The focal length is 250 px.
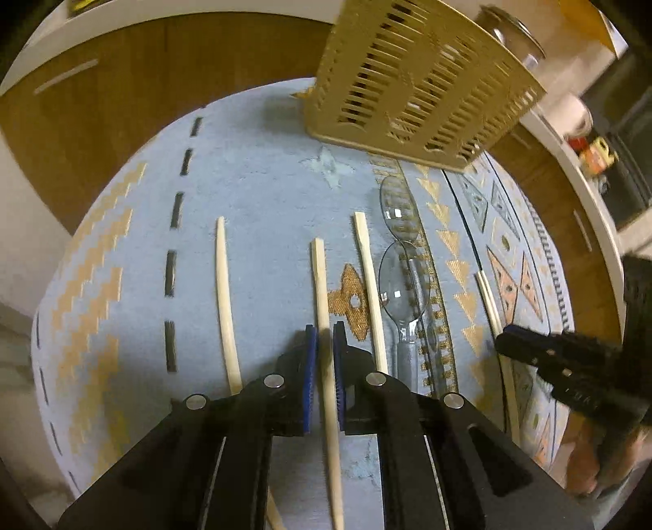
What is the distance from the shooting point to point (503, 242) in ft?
0.719

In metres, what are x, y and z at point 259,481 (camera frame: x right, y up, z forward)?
(-0.015, -0.049, 0.041)

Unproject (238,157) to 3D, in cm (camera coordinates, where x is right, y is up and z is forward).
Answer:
(-6.1, 7.9, 15.7)

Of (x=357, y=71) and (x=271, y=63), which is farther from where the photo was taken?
(x=271, y=63)

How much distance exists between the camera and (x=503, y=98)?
130mm

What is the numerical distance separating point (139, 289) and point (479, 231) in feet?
0.897

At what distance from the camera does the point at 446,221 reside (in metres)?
0.196

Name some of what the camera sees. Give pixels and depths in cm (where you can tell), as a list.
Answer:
- slotted basket (412,73): 12.4 cm
- clear spoons (401,281)
- single chopstick (322,285): 14.2 cm

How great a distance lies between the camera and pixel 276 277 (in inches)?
5.36

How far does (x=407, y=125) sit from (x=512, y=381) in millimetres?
240

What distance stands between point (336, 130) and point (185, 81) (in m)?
0.277

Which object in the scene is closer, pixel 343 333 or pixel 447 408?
pixel 447 408

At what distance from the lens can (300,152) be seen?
0.571ft

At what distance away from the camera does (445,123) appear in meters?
0.166

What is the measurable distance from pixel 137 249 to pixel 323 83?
0.170m

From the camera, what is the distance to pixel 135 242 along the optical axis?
0.117 m

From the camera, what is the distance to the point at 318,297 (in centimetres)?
13.9
